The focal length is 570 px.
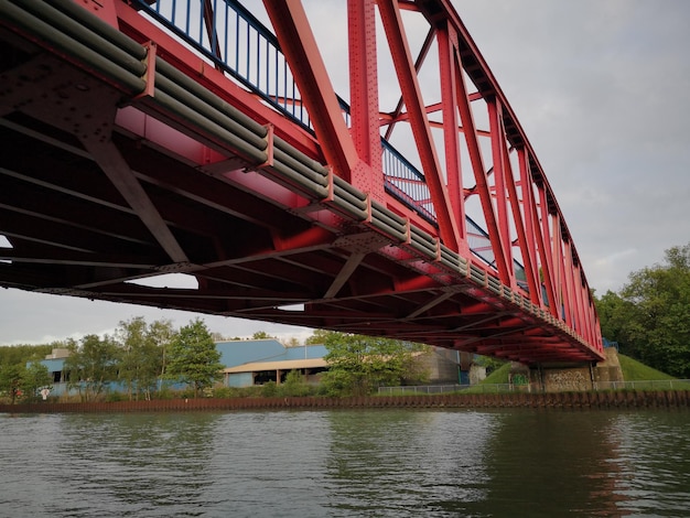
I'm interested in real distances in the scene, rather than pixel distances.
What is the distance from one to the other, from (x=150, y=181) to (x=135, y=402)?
79.0 m

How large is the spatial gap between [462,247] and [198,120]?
852 cm

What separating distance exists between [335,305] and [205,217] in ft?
32.0

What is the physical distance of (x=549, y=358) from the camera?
51688 millimetres

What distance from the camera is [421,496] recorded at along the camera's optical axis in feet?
46.9

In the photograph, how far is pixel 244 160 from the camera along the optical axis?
657 centimetres

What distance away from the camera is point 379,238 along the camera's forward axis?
32.1ft

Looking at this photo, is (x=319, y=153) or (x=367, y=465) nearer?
(x=319, y=153)

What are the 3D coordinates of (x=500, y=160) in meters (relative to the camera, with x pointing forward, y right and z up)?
(18.64, 5.12, 3.24)

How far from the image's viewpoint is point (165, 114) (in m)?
5.53

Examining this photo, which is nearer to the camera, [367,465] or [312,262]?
[312,262]

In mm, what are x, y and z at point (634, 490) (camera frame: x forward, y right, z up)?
(14516, 7394, -5929)

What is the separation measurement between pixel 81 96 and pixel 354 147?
450cm

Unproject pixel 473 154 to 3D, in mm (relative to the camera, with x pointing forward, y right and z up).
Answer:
(15328, 3465, 2811)

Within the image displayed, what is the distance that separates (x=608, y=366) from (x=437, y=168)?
2161 inches

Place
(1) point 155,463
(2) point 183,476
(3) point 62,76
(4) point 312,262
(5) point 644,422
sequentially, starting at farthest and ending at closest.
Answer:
(5) point 644,422
(1) point 155,463
(2) point 183,476
(4) point 312,262
(3) point 62,76

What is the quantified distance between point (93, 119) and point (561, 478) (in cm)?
1596

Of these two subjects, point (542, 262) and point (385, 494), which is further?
point (542, 262)

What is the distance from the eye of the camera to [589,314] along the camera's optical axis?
53.6 m

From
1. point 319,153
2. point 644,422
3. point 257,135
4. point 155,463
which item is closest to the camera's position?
point 257,135

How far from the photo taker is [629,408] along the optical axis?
51031 mm

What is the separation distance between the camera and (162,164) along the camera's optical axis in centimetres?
777

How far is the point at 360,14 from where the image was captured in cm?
938
